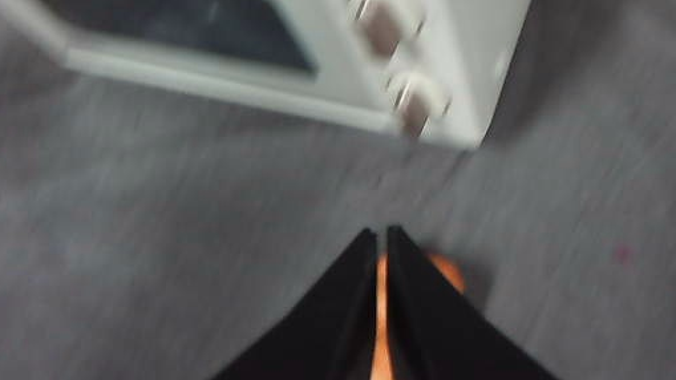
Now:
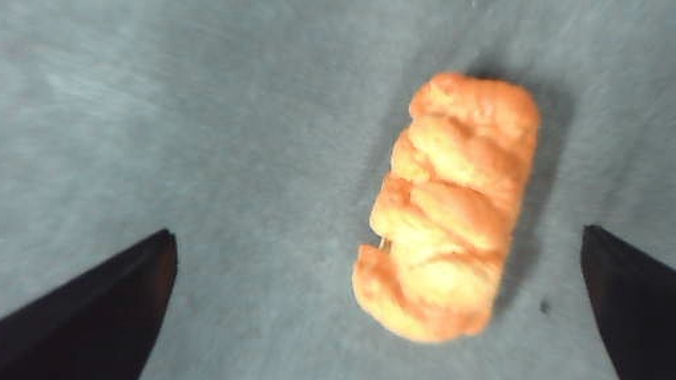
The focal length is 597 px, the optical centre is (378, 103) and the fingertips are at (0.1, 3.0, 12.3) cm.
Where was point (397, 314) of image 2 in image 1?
out of view
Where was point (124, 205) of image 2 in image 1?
[120, 358]
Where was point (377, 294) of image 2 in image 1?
out of view
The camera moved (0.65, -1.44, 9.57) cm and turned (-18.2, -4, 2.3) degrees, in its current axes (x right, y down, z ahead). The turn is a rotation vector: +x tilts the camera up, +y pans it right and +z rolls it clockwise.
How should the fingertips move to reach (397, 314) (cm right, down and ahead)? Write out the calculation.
Match in image 1: out of view, so can't triangulate
Depth by eye ≈ 22.9 cm
Right of the camera = (x - centre x) × depth / focal length = (397 - 378) × 22.9 / 597 = 0.7 cm
Down from the camera = (y - centre y) × depth / focal length = (314 - 103) × 22.9 / 597 = 8.1 cm
Offset = (right, down, depth) - fingertips = (0.7, 8.1, 22.9) - (0.1, 3.0, 12.3) = (0.6, 5.1, 10.6) cm
Between the fingers? no
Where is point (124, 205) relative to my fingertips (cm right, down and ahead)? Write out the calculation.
Match in image 1: (120, 358)
Lens distortion: small
With the camera's turn undone = (120, 358) rotated by (18.2, 4, -2.3) degrees = (192, 159)
Parallax in x = 192 - 124 = 68 px
Pixels from centre = 192 - 378 = -186 px
Depth = (focal length × move right - pixels from centre × move ahead) / parallax = (597 × 0.65 - (-186) × 9.57) / 68 = (388.05 - (-1780.02)) / 68 = 2168.07 / 68 = 31.9 cm
Right of the camera = (x - centre x) × depth / focal length = (124 - 378) × 31.9 / 597 = -13.6 cm
Down from the camera = (y - centre y) × depth / focal length = (205 - 103) × 31.9 / 597 = 5.5 cm
Offset = (right, down, depth) - fingertips = (-13.6, 5.5, 31.9) - (0.1, 3.0, 12.3) = (-13.7, 2.5, 19.6) cm
Between the fingers? no
